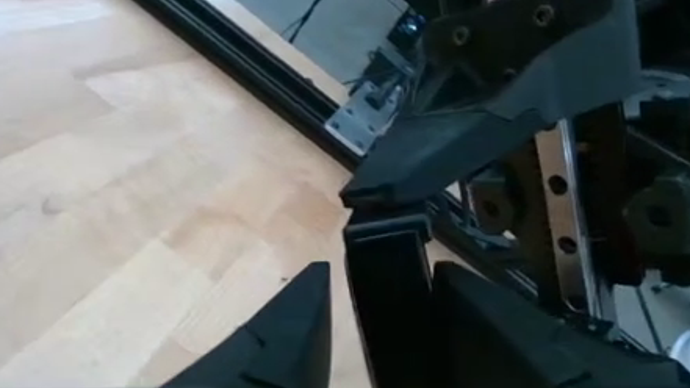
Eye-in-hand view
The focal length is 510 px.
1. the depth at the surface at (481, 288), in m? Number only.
0.090
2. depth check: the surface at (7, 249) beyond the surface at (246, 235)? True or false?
False.
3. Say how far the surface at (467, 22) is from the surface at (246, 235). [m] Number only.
0.257
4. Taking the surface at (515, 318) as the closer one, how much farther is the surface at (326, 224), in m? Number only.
0.349
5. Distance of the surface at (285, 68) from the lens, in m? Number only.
0.557
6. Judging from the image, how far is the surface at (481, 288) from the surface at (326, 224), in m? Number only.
0.339
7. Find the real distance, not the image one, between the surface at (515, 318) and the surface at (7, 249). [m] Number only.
0.263
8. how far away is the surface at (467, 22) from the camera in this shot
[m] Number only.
0.139
